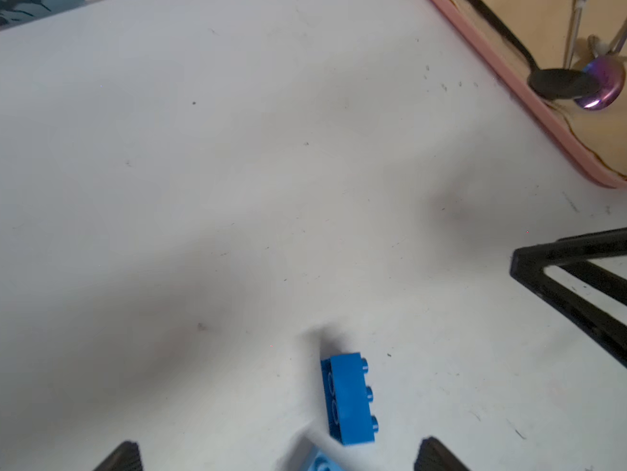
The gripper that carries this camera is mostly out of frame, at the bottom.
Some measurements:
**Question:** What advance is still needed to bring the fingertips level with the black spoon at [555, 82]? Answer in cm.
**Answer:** 27cm.

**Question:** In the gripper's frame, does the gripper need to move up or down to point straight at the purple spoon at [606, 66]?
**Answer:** Up.

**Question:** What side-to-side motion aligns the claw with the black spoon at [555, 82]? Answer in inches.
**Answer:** 10in to the right.

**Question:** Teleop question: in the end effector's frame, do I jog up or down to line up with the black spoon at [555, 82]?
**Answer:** Up.

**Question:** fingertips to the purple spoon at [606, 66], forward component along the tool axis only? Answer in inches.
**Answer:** 11in.

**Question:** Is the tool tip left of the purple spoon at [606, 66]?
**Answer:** Yes.

